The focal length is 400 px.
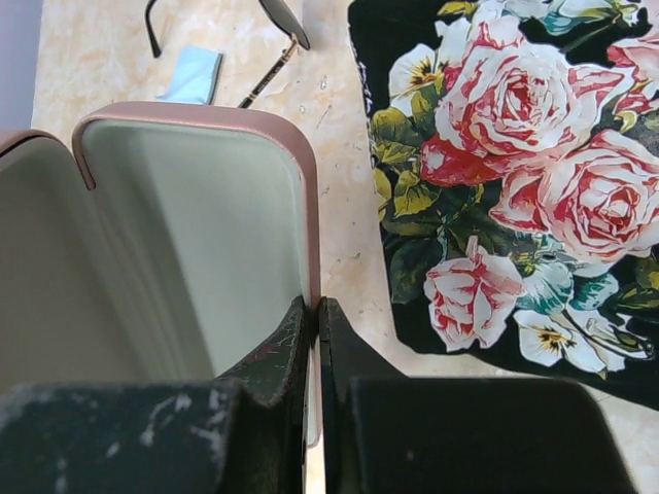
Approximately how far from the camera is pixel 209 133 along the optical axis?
121 mm

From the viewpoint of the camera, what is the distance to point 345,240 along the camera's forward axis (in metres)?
0.282

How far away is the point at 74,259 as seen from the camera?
0.138 metres

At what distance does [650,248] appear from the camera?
176mm

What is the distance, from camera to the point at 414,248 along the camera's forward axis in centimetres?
23.6

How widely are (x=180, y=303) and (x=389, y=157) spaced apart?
147 millimetres

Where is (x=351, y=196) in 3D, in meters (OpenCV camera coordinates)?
(0.015, -0.038, 0.281)

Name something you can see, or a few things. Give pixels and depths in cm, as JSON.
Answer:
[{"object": "sunglasses", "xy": [280, 19], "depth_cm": 26.8}, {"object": "small light-blue cloth", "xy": [194, 74], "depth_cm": 36.9}, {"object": "black T-shirt", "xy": [515, 154], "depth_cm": 20.3}]

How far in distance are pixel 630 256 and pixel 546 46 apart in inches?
4.11

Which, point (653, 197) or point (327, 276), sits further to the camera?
point (327, 276)

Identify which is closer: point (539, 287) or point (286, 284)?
point (286, 284)

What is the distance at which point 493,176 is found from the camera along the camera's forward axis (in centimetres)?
20.7

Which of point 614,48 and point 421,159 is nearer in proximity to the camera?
point 614,48

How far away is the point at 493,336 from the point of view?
0.670 ft

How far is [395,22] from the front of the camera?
23.2 centimetres

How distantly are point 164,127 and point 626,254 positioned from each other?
0.644ft

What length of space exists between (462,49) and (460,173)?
65 millimetres

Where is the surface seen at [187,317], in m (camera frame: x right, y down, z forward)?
(-0.058, 0.028, 0.165)
